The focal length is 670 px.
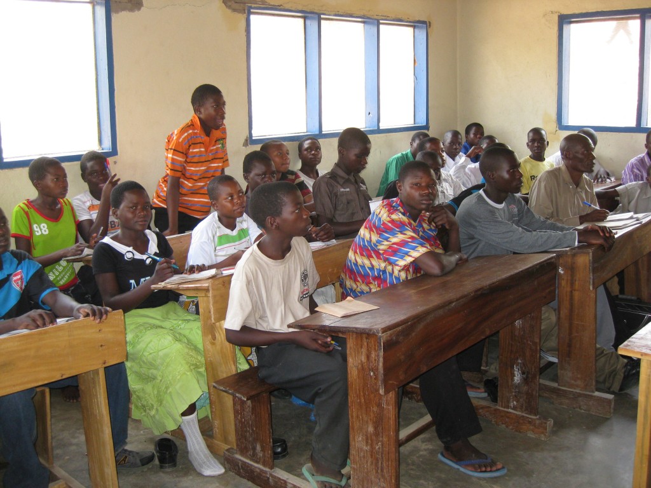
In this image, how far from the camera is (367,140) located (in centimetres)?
444

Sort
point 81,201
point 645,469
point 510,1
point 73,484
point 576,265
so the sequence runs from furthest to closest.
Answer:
point 510,1 → point 81,201 → point 576,265 → point 73,484 → point 645,469

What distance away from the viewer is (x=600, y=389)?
3857 mm

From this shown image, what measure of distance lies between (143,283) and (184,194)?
1805mm

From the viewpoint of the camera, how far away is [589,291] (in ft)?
11.8

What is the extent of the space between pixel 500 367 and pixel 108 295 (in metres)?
2.01

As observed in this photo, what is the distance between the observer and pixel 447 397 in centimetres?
300

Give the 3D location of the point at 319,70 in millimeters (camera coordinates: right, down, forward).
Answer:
(-66, -1906, 7414)

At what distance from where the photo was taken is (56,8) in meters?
5.23

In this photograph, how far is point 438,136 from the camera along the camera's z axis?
9.30 m

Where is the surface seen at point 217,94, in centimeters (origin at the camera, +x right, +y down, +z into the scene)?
(-77, -105, 476)

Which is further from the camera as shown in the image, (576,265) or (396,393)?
(576,265)

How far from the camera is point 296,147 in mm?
7211

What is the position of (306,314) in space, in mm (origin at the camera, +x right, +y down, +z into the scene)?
(-86, 313, 3002)

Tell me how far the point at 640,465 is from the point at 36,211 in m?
3.51

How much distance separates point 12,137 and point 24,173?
304 mm

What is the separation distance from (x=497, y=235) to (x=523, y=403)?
2.95 feet

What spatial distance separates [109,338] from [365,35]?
642 cm

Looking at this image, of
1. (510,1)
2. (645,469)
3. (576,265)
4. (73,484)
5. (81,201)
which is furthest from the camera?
(510,1)

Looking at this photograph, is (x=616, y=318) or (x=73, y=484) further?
(x=616, y=318)

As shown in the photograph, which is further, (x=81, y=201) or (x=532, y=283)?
(x=81, y=201)

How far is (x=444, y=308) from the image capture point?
8.68 ft

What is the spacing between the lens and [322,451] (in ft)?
8.89
